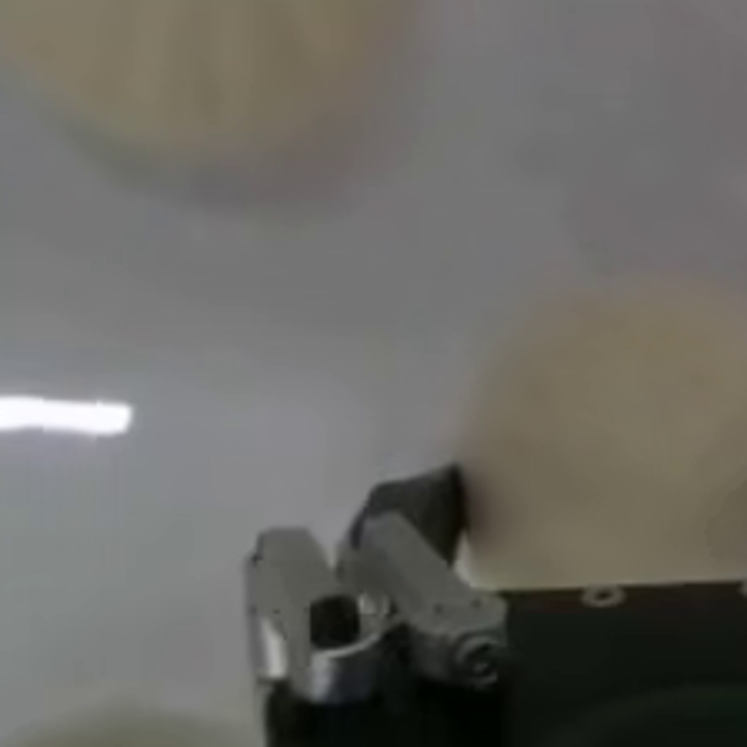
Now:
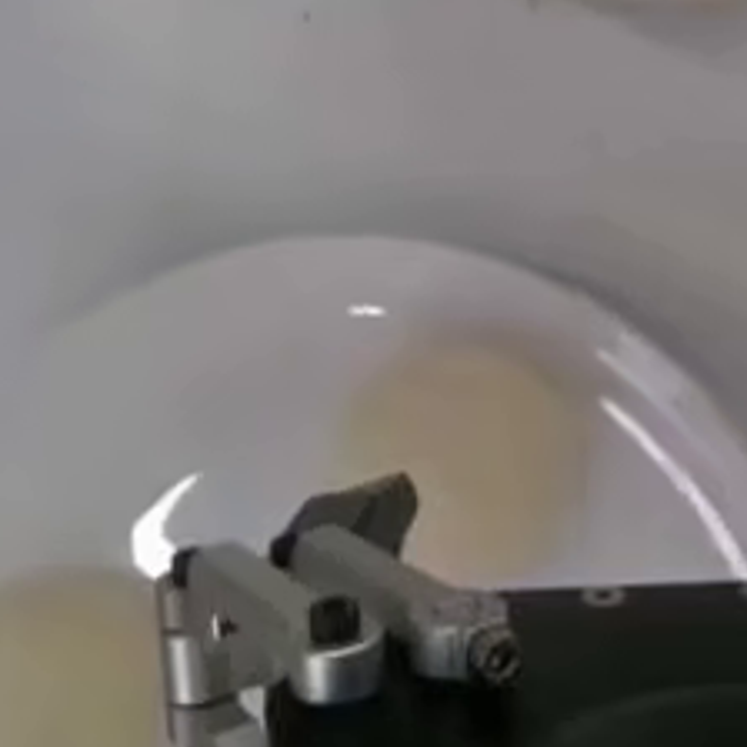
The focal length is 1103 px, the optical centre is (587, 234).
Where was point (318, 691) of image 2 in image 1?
on the gripper
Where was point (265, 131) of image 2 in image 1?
out of view
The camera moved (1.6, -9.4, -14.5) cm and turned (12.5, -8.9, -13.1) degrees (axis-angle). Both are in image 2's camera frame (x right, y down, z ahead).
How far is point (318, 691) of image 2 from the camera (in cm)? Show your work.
In image 1: it moves with the camera, so can't triangulate
Estimated depth ≈ 14.2 cm
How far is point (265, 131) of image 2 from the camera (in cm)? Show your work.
In image 1: out of view, so can't triangulate
Estimated depth ≈ 39.2 cm
